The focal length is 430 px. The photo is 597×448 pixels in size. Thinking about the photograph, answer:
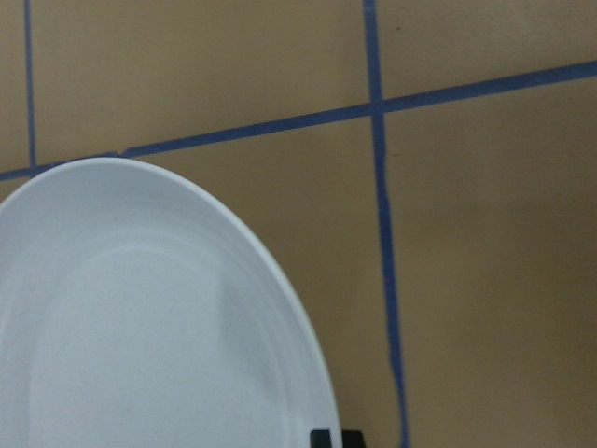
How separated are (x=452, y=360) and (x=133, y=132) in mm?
353

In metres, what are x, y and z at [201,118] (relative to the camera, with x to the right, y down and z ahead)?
(-0.090, -0.096, 0.398)

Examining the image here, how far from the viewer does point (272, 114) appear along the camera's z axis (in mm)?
370

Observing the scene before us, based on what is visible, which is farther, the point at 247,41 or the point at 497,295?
the point at 247,41

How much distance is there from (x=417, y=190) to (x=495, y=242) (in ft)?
0.214

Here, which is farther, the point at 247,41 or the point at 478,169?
the point at 247,41

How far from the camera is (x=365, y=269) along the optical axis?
33.6 centimetres

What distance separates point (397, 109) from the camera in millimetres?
330

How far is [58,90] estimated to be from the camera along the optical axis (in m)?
0.470

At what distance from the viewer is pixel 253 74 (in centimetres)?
37.8

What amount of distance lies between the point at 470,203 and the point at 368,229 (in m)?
0.076

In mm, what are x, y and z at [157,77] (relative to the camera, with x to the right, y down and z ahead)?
(-138, -141, 418)

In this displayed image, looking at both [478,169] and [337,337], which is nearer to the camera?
[478,169]

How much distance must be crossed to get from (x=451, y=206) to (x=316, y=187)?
106mm

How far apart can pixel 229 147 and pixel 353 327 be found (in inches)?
7.41

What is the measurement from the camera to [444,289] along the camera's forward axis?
0.311 meters

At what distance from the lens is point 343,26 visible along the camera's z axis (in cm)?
34.8

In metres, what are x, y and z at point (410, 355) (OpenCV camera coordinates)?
(0.082, 0.098, 0.320)

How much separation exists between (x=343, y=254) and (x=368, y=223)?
3.2cm

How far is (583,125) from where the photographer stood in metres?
0.282

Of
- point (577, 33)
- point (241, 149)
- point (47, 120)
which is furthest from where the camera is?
point (47, 120)

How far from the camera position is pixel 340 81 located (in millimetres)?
348

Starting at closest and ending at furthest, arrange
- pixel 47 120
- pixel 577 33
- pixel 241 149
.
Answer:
pixel 577 33 → pixel 241 149 → pixel 47 120
